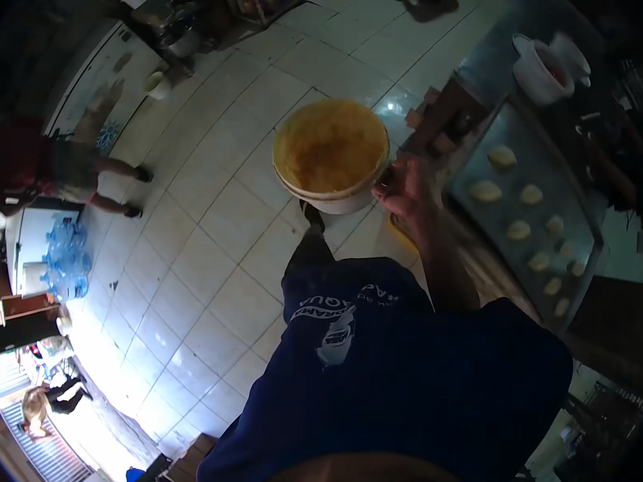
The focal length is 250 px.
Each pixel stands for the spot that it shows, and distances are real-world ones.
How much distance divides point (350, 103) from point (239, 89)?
1489 mm

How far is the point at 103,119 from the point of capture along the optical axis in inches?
53.99

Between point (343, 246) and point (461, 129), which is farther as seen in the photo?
point (343, 246)

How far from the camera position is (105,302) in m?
1.706

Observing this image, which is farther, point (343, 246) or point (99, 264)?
point (99, 264)

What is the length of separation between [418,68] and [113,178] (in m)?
2.668

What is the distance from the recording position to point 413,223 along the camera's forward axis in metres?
0.380

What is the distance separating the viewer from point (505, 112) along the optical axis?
1.697 feet

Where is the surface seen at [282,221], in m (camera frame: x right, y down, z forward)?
(-0.244, -0.121, 1.514)

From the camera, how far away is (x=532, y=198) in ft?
1.576

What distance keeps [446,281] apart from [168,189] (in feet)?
6.018

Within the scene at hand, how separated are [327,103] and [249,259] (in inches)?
48.46

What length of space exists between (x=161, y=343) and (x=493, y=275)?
228.1 cm

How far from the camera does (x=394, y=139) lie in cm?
149.6

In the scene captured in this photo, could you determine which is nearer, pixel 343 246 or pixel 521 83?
pixel 521 83

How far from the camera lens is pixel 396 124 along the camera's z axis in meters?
1.475

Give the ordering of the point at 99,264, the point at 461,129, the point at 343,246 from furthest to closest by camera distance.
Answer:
the point at 99,264
the point at 343,246
the point at 461,129

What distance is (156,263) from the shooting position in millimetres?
1605

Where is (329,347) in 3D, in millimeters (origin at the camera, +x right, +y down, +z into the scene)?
(9, 115, 249)

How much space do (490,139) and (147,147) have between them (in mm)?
2226

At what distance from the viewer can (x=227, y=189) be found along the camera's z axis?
1.516m

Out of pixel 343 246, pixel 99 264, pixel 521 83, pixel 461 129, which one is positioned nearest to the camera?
pixel 521 83

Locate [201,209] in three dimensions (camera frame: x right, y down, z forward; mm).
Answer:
(-824, -219, 1554)
